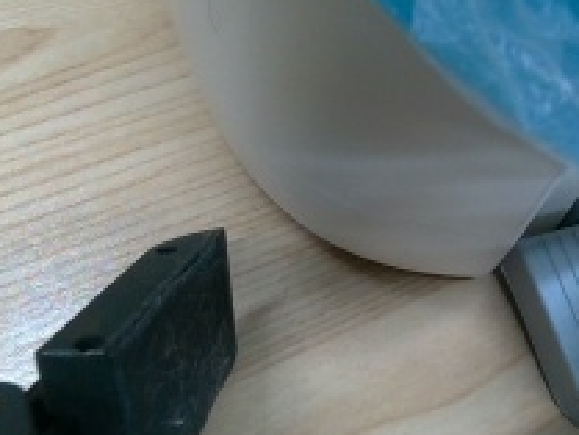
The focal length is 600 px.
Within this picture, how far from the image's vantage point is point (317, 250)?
118mm

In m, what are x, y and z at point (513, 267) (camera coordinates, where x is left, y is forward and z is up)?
(-0.042, 0.107, -0.009)

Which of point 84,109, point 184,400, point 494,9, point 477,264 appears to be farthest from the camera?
point 84,109

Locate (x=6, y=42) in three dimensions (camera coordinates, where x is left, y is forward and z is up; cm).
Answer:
(6.1, 14.5, 3.8)

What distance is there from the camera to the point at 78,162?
0.129 metres

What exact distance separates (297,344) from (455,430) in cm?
3.2

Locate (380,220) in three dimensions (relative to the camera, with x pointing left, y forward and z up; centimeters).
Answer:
(-1.4, 8.9, 0.0)

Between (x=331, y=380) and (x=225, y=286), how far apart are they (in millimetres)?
28

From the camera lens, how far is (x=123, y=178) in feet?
0.416

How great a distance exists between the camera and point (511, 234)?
89 millimetres

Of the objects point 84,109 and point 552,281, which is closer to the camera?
point 552,281

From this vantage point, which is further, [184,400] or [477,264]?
[477,264]

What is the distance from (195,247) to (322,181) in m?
0.020

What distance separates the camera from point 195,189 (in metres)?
0.126

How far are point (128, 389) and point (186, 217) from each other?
0.060 metres

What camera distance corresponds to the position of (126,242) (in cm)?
11.9

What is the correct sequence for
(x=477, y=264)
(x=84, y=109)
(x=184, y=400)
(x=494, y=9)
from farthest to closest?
(x=84, y=109)
(x=477, y=264)
(x=184, y=400)
(x=494, y=9)

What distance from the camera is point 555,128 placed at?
45 millimetres

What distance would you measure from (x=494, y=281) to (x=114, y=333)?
0.250 ft

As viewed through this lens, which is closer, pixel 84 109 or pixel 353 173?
pixel 353 173

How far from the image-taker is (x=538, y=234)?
0.108 metres

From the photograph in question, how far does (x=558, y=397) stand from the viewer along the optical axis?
0.100 meters

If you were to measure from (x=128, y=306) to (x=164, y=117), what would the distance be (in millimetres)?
72
